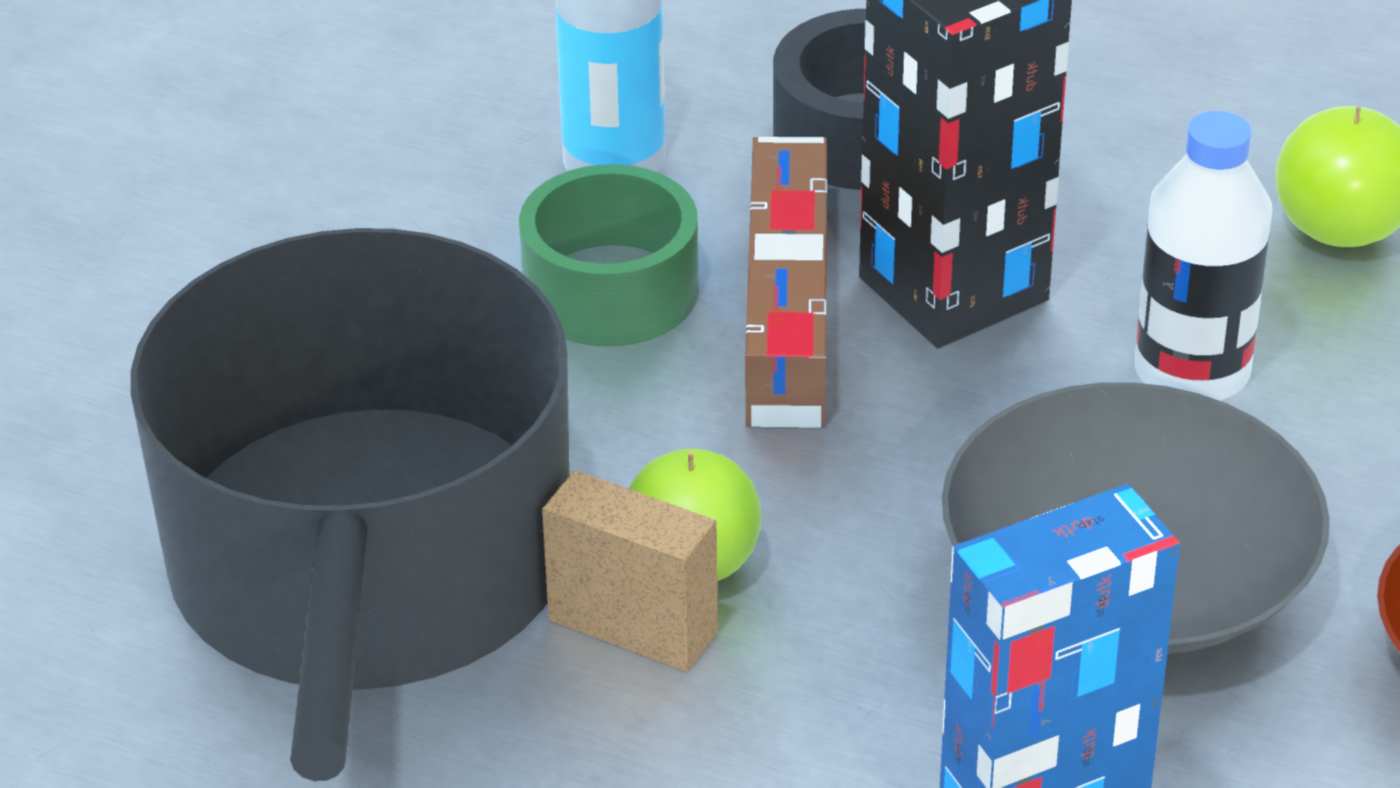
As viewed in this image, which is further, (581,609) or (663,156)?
(663,156)

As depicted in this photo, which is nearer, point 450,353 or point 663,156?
point 450,353

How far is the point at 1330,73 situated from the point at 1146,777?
1.981 feet

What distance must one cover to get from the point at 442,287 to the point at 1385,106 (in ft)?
1.898

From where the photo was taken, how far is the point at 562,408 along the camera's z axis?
1485 millimetres

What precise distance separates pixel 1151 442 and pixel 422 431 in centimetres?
36.0

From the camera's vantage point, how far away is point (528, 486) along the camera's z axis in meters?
1.468

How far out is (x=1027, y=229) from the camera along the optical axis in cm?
165.6

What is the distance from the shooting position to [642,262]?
165.0 centimetres

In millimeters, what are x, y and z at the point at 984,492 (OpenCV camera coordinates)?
(136, 47, 1555)

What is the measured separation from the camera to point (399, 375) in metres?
1.619

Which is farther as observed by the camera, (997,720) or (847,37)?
(847,37)

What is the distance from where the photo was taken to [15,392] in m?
1.653

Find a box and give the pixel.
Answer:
[787,284]

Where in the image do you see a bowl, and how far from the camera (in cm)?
(1183,473), 157.8 cm

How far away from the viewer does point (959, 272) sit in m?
1.645

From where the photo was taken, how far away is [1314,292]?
1702 millimetres

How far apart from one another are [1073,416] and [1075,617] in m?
0.301

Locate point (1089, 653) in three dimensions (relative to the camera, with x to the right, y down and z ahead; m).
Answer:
(0.157, 0.105, 1.314)
